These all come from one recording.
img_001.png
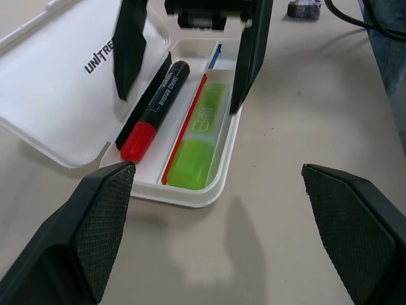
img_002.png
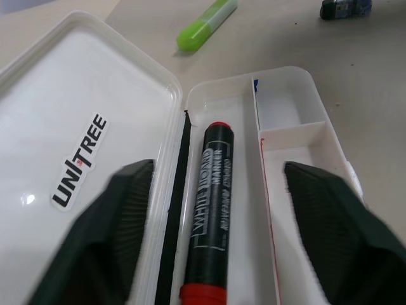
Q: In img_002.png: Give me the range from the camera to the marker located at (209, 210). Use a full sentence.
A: The distance between the lens and the marker located at (209, 210) is 0.119 metres.
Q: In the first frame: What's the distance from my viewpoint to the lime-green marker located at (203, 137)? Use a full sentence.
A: Seen from the camera, the lime-green marker located at (203, 137) lies at a depth of 0.186 metres.
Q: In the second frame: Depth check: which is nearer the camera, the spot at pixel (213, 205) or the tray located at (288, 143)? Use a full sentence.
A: Looking at the spot at pixel (213, 205) and the tray located at (288, 143), what sits nearer the lens is the spot at pixel (213, 205).
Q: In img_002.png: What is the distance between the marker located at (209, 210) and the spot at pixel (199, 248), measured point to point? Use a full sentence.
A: The actual distance between the marker located at (209, 210) and the spot at pixel (199, 248) is close to 0.018 metres.
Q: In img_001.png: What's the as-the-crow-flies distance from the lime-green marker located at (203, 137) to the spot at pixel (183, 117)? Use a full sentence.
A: The distance separating the lime-green marker located at (203, 137) and the spot at pixel (183, 117) is roughly 0.043 metres.
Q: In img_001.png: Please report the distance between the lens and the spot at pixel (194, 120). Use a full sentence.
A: The spot at pixel (194, 120) sits 0.199 metres from the camera.
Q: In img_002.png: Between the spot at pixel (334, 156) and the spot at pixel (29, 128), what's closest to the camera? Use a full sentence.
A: From the camera's viewpoint, the closer of the spot at pixel (334, 156) and the spot at pixel (29, 128) is the spot at pixel (29, 128).
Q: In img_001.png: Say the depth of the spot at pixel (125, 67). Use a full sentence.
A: The camera is separated from the spot at pixel (125, 67) by 0.159 metres.
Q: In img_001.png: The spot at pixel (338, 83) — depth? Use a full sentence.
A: The distance between the camera and the spot at pixel (338, 83) comes out to 0.234 metres.
